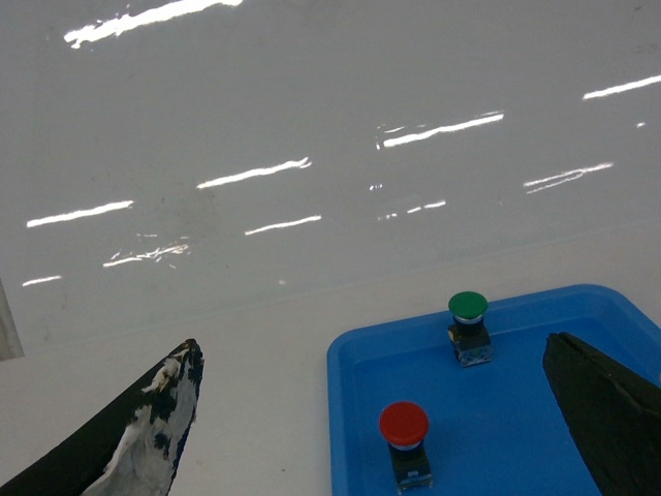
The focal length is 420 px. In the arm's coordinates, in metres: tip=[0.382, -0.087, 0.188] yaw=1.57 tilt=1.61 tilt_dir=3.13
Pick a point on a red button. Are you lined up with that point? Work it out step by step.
Red button: pixel (403, 439)
Going straight down, the gripper lands: below the image
Error right in the image: about 0.000 m
Error up in the image: about 0.126 m
Image right, in the arm's axes = (cos(yaw), sin(yaw)) = (cos(1.57), sin(1.57)) = (0.001, 1.000)
Image up, in the arm's axes = (-sin(yaw), cos(yaw)) = (-1.000, 0.001)
Move = error right * image right + error up * image up = 0.000 * (0.001, 1.000) + 0.126 * (-1.000, 0.001) = (-0.126, 0.000) m
New position = tip + move = (0.382, -0.087) + (-0.126, 0.000) = (0.256, -0.087) m
Length of the move = sqrt((-0.126)^2 + 0.000^2) = 0.126 m
Lined up (within 0.02 m)? 0.126 >= 0.02, so no
